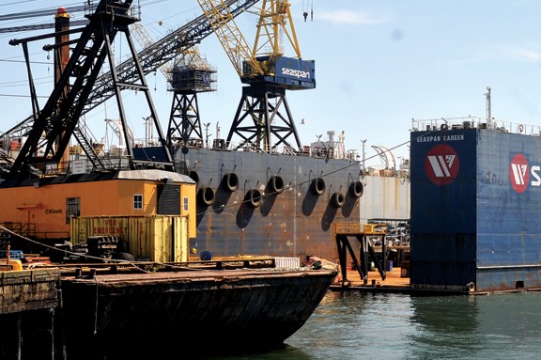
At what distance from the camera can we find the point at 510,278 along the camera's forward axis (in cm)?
6575

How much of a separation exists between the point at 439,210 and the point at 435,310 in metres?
12.1

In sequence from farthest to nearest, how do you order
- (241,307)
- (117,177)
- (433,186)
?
(433,186), (117,177), (241,307)

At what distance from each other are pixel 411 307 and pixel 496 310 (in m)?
4.95

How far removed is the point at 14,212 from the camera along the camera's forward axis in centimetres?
5298

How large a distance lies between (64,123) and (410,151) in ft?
82.0

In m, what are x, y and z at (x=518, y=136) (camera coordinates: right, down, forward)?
(18.14, -3.15, 67.47)

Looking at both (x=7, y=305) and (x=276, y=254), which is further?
(x=276, y=254)

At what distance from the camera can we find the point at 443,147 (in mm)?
64752

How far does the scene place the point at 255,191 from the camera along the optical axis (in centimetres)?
7104

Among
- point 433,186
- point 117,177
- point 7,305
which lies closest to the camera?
point 7,305

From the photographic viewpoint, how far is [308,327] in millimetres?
45237

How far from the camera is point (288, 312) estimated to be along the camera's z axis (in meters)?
38.3

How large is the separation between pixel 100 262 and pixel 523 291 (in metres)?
39.4

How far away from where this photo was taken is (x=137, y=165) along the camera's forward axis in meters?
53.0

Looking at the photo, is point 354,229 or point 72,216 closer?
point 72,216

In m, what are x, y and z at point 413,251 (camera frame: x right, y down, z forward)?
(10.13, 5.05, 65.57)

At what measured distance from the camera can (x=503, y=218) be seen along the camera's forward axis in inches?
2569

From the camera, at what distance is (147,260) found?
130ft

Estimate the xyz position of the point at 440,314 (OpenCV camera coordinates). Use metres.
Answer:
(9.52, 7.54, 52.05)

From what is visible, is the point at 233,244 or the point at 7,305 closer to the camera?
the point at 7,305

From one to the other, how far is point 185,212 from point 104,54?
11.2 meters

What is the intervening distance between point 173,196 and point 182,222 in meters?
6.82
